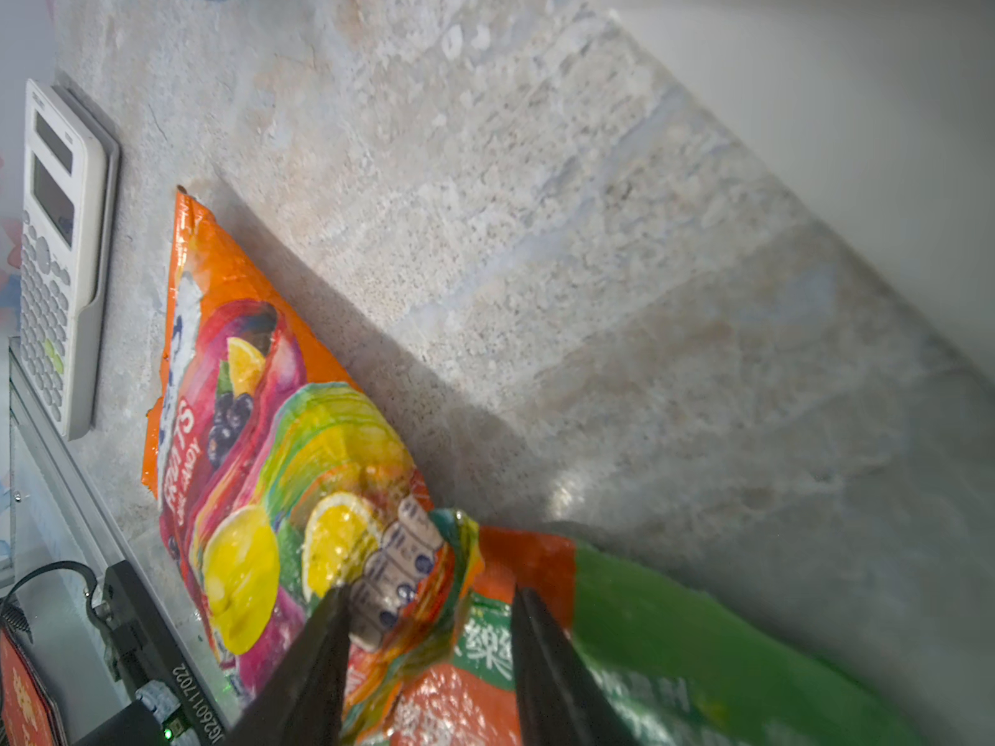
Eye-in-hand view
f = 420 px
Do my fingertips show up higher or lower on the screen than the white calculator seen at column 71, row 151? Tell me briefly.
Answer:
The fingertips are lower in the camera image.
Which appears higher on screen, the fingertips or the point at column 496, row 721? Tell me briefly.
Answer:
In the 2D image, the fingertips appear higher than the point at column 496, row 721.
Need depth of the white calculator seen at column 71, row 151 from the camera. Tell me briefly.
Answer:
Approximately 0.188 m.
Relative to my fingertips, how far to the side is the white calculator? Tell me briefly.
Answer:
0.166 m left, approximately.
